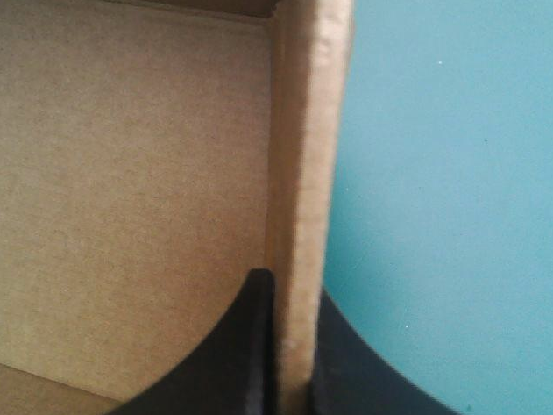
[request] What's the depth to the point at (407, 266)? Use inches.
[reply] 11.5
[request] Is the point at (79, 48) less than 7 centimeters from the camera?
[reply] No
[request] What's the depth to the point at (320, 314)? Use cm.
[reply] 9.4
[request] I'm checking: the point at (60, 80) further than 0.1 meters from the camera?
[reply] Yes
